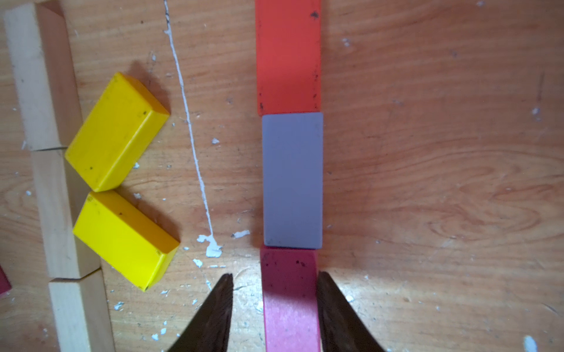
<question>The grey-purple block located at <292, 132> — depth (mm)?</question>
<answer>About 93 mm.</answer>
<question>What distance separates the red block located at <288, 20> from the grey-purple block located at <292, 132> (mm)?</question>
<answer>About 48 mm.</answer>
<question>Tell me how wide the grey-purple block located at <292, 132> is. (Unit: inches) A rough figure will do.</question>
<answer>About 1 in.</answer>
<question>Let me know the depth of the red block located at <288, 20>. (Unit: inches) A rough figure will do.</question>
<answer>About 4 in.</answer>
